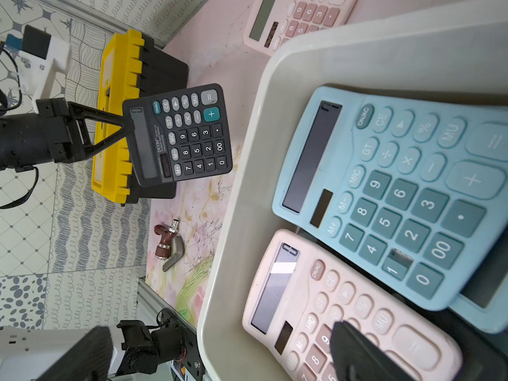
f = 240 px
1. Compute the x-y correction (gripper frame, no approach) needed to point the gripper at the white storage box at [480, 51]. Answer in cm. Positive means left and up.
-12.7, 9.6
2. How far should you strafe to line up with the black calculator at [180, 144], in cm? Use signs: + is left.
5.9
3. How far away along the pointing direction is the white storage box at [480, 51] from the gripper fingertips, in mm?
74
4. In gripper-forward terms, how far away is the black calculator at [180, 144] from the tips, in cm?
28.5
